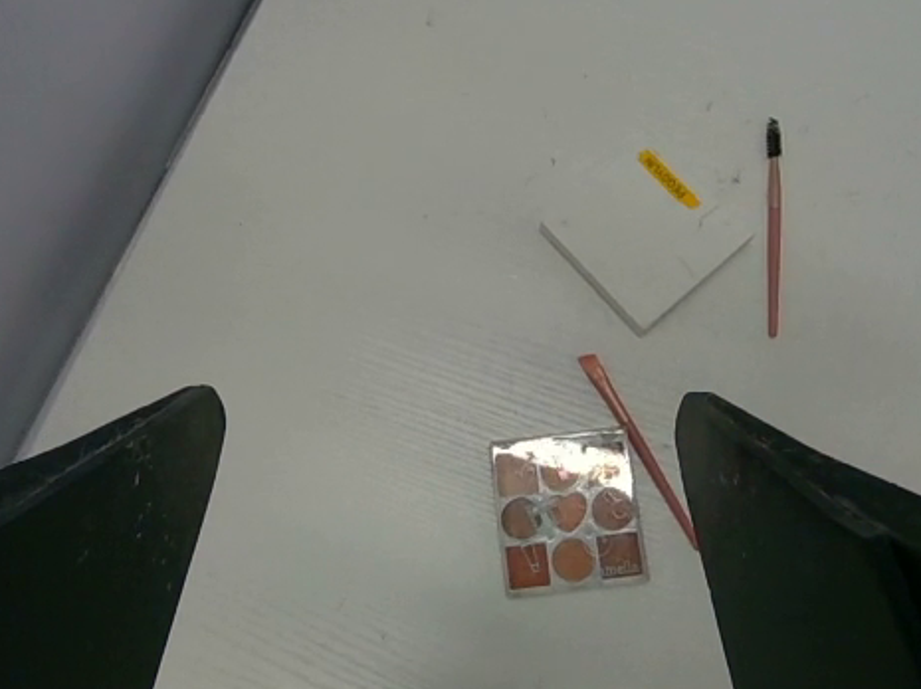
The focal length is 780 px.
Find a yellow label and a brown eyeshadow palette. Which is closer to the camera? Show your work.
Yellow label: at (650, 161), depth ≈ 39.4 cm
Brown eyeshadow palette: at (567, 511), depth ≈ 35.1 cm
Comparison: 35.1 < 39.4
Closer: brown eyeshadow palette
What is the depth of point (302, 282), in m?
0.399
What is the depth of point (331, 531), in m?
0.362
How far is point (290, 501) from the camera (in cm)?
36.7
